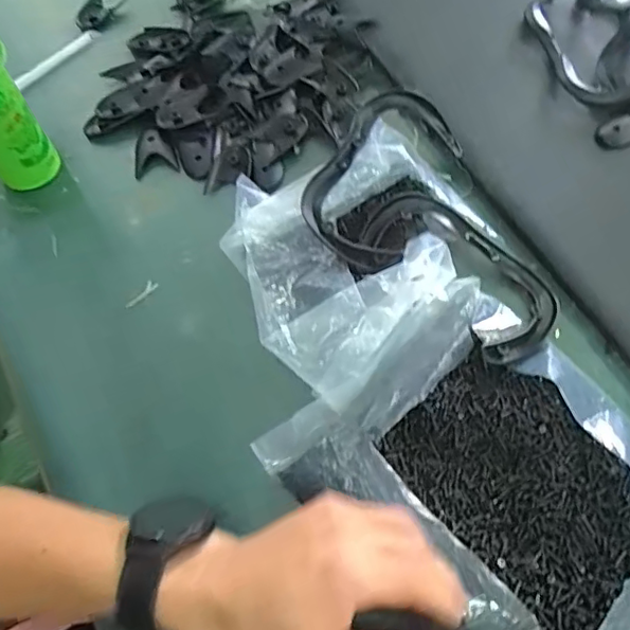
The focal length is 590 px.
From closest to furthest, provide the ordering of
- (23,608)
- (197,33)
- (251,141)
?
(23,608) < (251,141) < (197,33)

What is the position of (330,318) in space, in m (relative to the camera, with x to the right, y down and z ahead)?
(0.017, 0.001, 0.485)

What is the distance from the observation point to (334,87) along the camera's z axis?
2.015 ft

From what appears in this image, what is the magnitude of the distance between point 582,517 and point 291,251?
31.1 cm

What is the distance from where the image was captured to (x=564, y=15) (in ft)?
2.026

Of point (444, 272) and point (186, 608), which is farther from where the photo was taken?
point (444, 272)

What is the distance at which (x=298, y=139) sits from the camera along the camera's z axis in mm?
602

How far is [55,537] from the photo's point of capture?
37.0cm

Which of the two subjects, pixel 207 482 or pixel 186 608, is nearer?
pixel 186 608

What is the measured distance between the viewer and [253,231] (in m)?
0.535

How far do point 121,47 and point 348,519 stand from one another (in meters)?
0.576

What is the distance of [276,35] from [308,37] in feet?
0.112

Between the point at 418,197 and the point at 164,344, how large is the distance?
25.7 centimetres

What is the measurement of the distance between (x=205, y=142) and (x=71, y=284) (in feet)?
0.597

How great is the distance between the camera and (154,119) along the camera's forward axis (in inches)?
24.45

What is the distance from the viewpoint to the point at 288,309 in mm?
490

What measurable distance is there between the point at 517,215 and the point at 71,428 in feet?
1.353

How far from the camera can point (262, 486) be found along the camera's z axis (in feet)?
1.565

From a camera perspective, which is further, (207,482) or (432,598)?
(207,482)

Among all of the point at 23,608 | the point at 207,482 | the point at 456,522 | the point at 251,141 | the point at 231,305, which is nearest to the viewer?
the point at 23,608

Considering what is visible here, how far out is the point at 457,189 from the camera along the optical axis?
1.822 ft

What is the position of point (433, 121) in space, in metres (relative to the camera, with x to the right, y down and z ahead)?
(0.119, -0.192, 0.556)

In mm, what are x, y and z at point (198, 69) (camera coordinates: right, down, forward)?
(-116, -260, 631)
